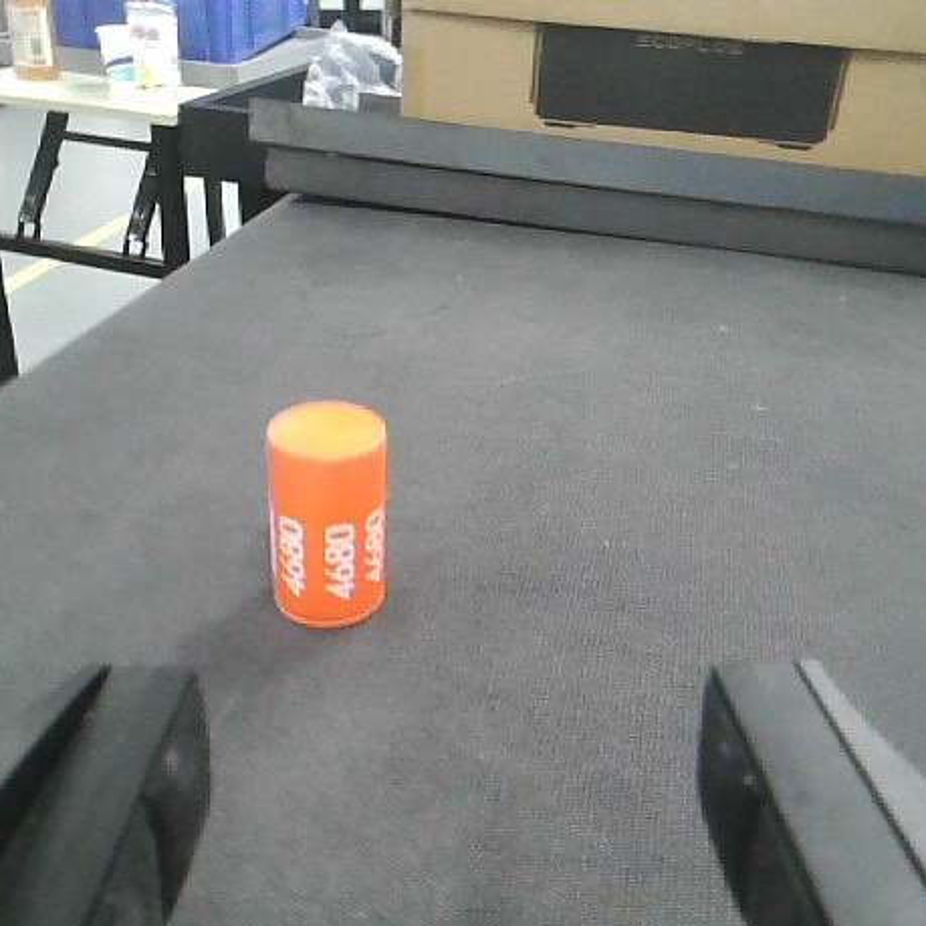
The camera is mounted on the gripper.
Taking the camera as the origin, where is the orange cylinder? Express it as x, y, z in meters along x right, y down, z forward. (-0.047, 0.000, 0.383)
